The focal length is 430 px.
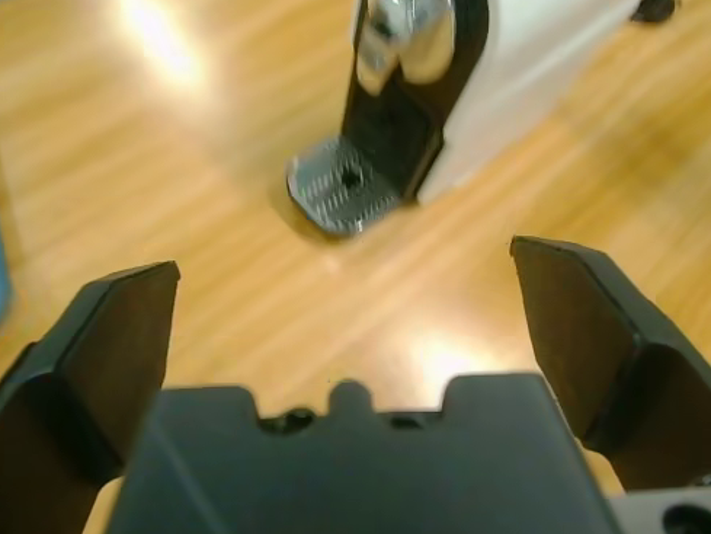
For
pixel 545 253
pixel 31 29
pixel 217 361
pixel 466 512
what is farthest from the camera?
pixel 31 29

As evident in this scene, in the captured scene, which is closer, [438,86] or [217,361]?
[438,86]

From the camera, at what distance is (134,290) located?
0.325 ft

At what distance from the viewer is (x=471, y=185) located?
42.3 centimetres

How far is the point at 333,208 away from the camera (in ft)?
1.179

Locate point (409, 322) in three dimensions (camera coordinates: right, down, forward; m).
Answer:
(0.045, 0.046, 0.360)

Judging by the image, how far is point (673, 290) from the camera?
0.417m

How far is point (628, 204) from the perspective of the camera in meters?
0.447

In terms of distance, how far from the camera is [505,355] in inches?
14.30

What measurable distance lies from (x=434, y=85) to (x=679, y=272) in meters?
0.327

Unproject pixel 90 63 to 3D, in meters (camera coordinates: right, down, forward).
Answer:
(-0.248, -0.190, 0.406)

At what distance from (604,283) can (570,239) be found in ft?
1.198

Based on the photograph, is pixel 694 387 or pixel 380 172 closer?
pixel 694 387

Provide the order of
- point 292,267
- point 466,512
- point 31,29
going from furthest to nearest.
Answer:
point 31,29
point 292,267
point 466,512

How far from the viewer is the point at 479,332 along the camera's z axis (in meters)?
0.367

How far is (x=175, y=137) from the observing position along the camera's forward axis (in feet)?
1.280

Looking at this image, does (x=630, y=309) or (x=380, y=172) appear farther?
(x=380, y=172)

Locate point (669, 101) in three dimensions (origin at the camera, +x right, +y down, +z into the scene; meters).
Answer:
(0.358, -0.189, 0.515)

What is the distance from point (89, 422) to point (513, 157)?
1.456 feet

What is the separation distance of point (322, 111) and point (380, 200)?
12.2 cm

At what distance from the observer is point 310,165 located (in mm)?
373

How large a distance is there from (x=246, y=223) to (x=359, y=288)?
0.368 feet

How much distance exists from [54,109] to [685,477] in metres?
0.479
